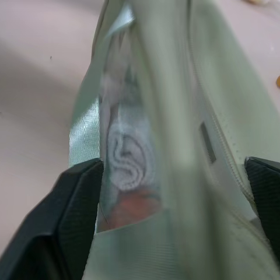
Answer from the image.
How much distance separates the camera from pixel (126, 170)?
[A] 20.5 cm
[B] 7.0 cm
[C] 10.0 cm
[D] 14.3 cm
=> D
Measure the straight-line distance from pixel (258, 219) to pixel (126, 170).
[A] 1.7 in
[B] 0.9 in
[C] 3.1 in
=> C
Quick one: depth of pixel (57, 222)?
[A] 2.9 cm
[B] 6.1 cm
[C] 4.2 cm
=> B
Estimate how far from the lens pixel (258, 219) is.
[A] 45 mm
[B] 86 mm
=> B
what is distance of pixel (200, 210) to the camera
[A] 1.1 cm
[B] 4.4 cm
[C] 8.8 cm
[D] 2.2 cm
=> C
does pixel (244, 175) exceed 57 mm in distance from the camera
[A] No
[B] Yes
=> B
